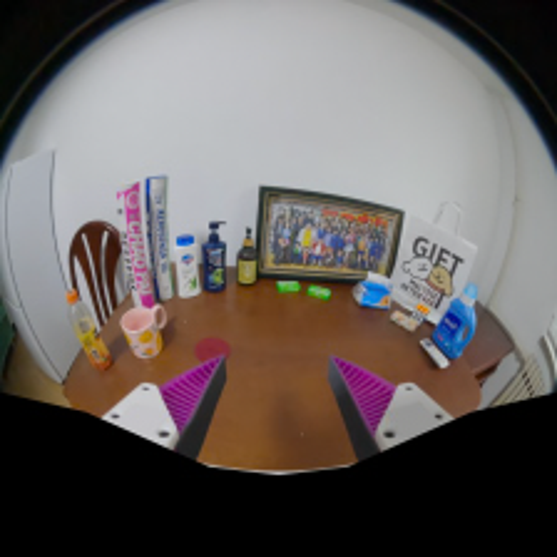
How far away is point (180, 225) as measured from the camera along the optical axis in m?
0.815

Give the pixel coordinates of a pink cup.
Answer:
[142,326]

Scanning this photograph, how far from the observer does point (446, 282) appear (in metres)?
0.612

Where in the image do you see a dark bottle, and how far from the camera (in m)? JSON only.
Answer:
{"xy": [217, 259], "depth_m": 0.671}

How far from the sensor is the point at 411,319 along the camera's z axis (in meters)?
0.675

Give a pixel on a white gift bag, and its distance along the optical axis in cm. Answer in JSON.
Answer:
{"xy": [438, 262], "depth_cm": 62.7}

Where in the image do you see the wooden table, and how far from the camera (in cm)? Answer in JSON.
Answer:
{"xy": [274, 349], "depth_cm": 53.3}

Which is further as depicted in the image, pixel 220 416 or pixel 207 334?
pixel 207 334

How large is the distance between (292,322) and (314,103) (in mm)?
823

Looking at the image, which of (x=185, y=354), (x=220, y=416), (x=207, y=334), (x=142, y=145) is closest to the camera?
(x=220, y=416)

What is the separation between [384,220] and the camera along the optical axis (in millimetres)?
816

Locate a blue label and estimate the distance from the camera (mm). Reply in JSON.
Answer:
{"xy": [187, 264], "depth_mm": 631}

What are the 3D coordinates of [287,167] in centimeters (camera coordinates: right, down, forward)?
(2.8, -41.9, 75.8)

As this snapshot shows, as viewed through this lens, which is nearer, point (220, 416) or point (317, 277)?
point (220, 416)

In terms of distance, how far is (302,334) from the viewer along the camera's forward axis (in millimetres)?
591

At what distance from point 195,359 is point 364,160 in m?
0.927

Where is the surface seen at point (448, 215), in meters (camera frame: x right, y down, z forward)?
(0.911, -0.335, 0.862)

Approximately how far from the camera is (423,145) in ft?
2.348

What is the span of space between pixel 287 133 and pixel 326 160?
0.190 m

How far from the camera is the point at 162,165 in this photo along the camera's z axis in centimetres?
69.1

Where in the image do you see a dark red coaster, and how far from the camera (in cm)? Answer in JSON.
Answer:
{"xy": [212, 346], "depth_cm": 51.5}

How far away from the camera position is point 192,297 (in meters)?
0.697

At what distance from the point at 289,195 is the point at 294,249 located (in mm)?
212
